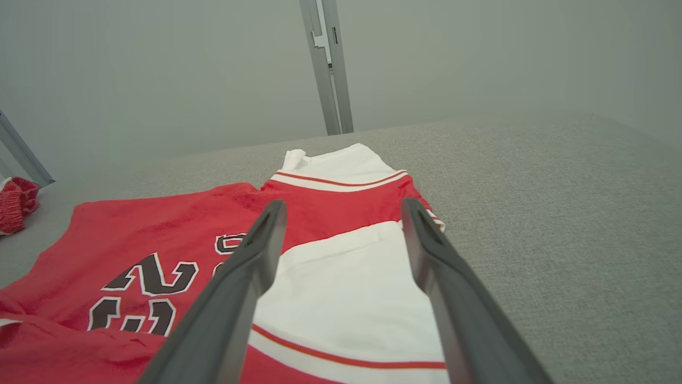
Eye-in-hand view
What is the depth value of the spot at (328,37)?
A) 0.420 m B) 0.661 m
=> B
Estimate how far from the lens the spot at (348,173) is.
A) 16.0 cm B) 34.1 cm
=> B
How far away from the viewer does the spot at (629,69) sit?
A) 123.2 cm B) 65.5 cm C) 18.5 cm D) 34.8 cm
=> B
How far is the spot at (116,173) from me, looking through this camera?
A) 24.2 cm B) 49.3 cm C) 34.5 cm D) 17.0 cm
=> B
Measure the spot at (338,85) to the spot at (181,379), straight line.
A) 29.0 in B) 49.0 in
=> A
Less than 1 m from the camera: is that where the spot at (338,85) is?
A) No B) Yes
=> B
